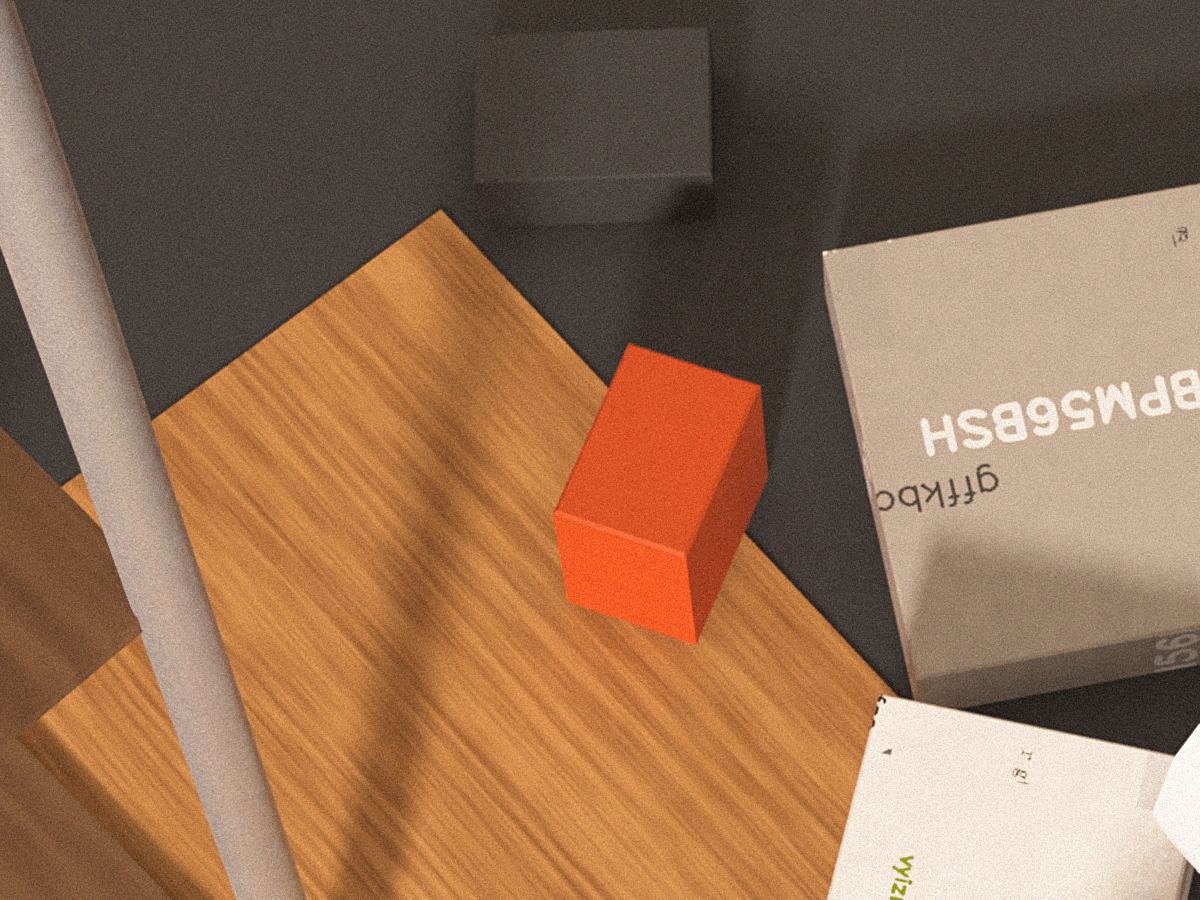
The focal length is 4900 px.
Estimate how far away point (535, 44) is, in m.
1.462
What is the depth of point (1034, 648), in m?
1.363
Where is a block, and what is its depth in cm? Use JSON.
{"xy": [662, 493], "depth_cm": 135.5}
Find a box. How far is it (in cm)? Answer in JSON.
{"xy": [595, 127], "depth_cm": 144.7}
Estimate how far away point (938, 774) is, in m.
1.311
